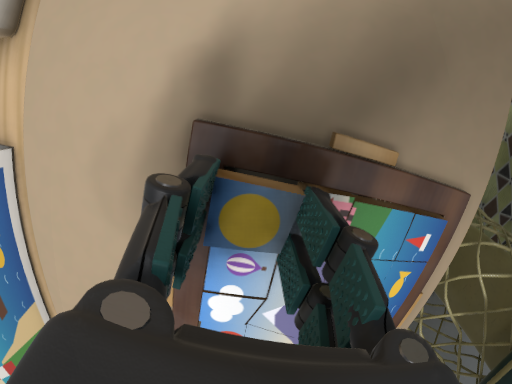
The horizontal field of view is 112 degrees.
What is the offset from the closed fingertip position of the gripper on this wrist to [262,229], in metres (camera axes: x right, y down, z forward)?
(0.006, 0.002, 0.015)

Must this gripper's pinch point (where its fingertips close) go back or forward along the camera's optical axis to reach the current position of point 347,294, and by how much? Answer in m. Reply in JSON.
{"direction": "back", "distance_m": 0.054}

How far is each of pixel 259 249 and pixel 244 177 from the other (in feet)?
0.138

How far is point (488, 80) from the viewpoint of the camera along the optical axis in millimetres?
146

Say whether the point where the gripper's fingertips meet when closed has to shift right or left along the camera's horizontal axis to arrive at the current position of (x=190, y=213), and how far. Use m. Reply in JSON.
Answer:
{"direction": "left", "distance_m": 0.021}

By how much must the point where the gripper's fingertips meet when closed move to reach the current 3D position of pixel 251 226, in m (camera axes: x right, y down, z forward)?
(0.000, 0.001, 0.014)

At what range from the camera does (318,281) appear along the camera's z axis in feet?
0.367

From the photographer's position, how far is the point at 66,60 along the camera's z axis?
13.9 cm

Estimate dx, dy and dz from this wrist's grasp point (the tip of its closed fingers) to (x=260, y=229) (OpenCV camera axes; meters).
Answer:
(0.005, 0.002, 0.014)

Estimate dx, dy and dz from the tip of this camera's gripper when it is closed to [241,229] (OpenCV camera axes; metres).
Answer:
(-0.005, 0.002, 0.014)

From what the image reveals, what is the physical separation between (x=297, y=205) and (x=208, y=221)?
0.049 meters

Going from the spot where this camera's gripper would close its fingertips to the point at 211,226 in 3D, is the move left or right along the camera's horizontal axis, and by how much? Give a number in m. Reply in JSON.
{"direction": "left", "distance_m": 0.022}

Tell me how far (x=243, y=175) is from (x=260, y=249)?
4.3cm

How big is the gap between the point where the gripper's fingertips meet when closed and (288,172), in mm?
49

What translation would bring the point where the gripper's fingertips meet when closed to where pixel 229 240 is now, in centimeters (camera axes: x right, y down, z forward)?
(-1.2, 0.9, 1.7)

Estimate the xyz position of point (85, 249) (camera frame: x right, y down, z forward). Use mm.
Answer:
(-152, 51, 195)

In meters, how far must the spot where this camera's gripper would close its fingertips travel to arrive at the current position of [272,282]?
0.073

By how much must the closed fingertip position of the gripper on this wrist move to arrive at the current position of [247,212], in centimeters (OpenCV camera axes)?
(-0.2, -0.7, 1.0)

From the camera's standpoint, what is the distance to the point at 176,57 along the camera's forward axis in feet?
0.475

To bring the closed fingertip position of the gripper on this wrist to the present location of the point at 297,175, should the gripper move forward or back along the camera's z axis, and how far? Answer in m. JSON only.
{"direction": "forward", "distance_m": 0.032}
